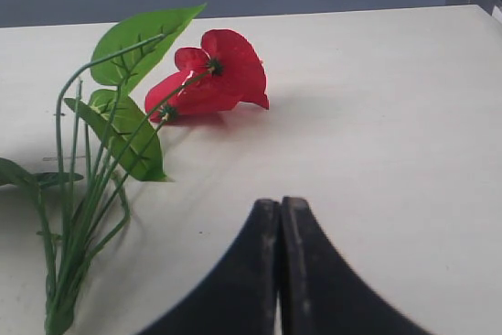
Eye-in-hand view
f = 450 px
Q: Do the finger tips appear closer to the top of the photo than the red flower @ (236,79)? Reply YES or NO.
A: NO
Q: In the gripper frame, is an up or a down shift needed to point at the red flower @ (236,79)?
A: down
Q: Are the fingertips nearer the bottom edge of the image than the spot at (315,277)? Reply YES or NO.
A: NO
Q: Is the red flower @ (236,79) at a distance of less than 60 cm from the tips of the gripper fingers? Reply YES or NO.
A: YES
